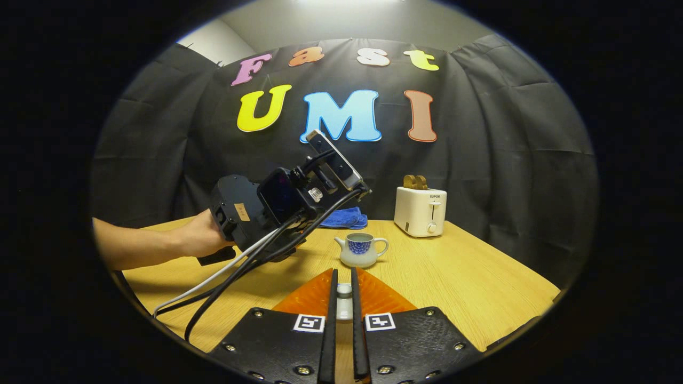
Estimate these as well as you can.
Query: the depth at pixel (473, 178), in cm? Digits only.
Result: 60.7
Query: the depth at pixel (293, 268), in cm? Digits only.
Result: 31.3
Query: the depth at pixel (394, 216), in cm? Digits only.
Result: 72.9
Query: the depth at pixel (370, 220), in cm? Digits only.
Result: 73.5
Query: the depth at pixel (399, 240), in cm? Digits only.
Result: 48.1
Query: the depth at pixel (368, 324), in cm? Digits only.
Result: 5.9
